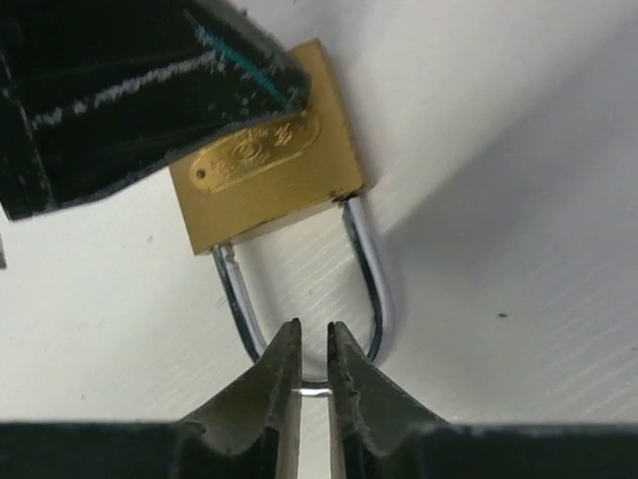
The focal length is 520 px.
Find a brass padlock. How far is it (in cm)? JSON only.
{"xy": [281, 169], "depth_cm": 16.5}
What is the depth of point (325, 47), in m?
0.168
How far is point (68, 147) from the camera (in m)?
0.114
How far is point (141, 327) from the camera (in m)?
0.220
